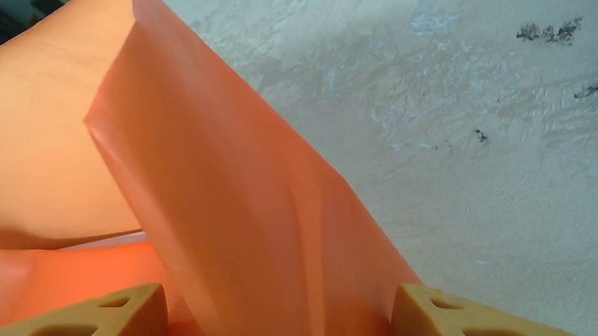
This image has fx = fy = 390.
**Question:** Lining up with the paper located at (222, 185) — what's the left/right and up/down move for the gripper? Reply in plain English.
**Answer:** Move the gripper 1.1 cm left and 3.6 cm up.

